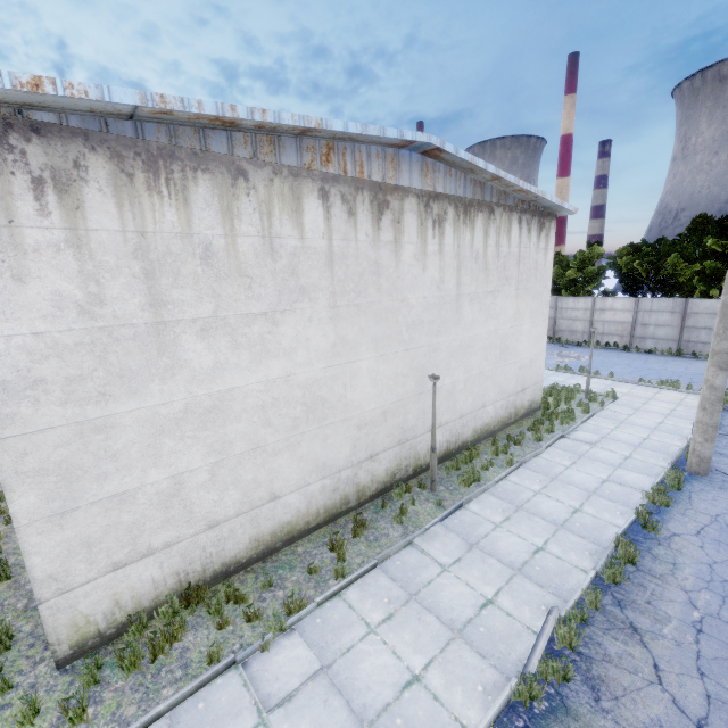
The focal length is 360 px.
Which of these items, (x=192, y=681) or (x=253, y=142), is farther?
(x=253, y=142)

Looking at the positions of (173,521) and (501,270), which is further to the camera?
(501,270)

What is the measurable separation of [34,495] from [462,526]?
8.18 metres

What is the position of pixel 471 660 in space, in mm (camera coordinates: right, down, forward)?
(1687, 4649, 5711)

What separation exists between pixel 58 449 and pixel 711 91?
114614 millimetres

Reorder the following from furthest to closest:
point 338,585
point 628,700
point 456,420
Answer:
point 456,420 → point 338,585 → point 628,700

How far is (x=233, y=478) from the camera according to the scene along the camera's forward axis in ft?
23.6

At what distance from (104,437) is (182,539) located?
8.03 feet

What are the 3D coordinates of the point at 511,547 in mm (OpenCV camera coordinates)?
(3241, 4041, 8008)

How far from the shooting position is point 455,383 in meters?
11.5

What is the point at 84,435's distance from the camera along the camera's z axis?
5.52 metres

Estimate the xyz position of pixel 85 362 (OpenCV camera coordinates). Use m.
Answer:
(-4.12, -0.03, 5.39)

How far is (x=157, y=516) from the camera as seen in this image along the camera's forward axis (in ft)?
20.9

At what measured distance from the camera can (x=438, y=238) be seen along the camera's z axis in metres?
9.91

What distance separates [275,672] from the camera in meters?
5.60

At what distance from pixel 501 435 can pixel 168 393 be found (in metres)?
11.4

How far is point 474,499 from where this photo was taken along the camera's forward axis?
9742 millimetres

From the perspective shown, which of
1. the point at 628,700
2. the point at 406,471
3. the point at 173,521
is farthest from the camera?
the point at 406,471

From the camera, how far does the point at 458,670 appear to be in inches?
219

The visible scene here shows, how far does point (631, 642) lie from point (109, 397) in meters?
9.20

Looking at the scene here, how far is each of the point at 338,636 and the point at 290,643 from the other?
797 millimetres

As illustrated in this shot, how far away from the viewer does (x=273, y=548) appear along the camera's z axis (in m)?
8.05
